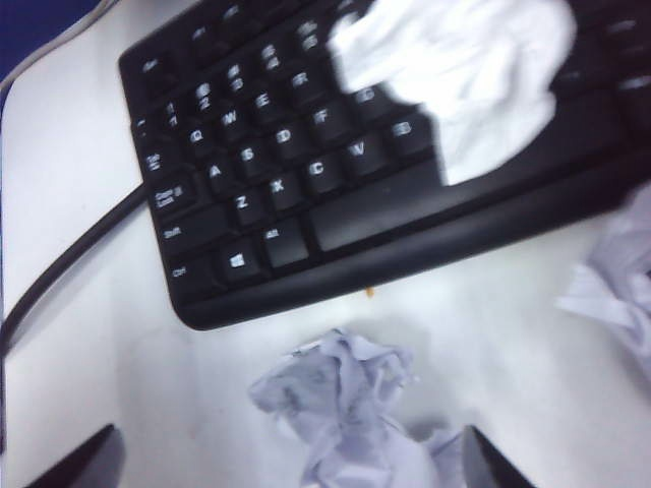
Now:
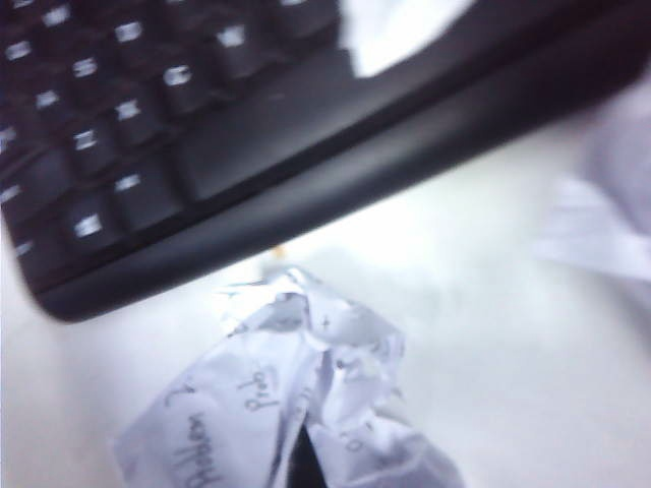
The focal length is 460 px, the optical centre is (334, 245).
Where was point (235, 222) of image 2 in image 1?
[344, 268]
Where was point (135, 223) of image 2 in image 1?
[273, 262]
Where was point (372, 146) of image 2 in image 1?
[448, 228]
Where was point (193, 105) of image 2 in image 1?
[326, 188]
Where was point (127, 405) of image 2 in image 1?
[234, 397]
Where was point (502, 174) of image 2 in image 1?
[534, 253]
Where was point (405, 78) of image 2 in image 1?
[474, 188]
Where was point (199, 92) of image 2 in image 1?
[331, 180]
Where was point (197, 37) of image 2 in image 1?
[334, 145]
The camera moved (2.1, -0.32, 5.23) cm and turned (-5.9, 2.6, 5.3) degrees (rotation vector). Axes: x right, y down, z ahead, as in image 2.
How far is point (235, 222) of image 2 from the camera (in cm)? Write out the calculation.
Match in image 1: (344, 268)
Lens distortion: small
Corrected for the turn = (344, 268) rotated by (5.9, -2.6, -5.3) degrees = (323, 221)
Shift in x = 323 - 235 = 88 px
Pixels from centre = 323 - 334 = -11 px
Depth = (focal length * move right - pixels from centre * move ahead) / shift = (460 * 2.1 - (-11) * 5.23) / 88 = (966 - (-57.53)) / 88 = 1023.53 / 88 = 11.6 cm
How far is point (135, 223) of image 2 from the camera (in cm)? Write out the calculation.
Match in image 1: (273, 262)
Lens distortion: small
Corrected for the turn = (273, 262) rotated by (5.9, -2.6, -5.3) degrees = (251, 221)
Shift in x = 251 - 135 = 116 px
Pixels from centre = 251 - 334 = -83 px
Depth = (focal length * move right - pixels from centre * move ahead) / shift = (460 * 2.1 - (-83) * 5.23) / 116 = (966 - (-434.09)) / 116 = 1400.09 / 116 = 12.1 cm
